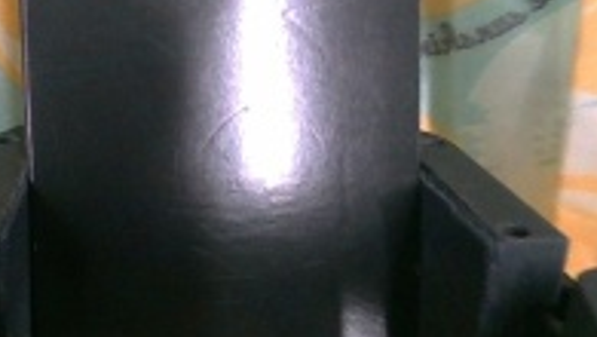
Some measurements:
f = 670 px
From the lens, the surface at column 525, row 182 is about 11 cm away.
The scene depth at the surface at column 448, row 139 is 13 cm.
As the crow flies, the surface at column 564, row 19 to the surface at column 1, row 310 is 9 cm.
The surface at column 525, row 182 and the surface at column 335, row 32 sit about 4 cm from each other.
Between the surface at column 564, row 19 and the surface at column 1, row 310, the object deeper in the scene is the surface at column 564, row 19.
The z-distance from the camera to the surface at column 154, row 32 is 8 cm.
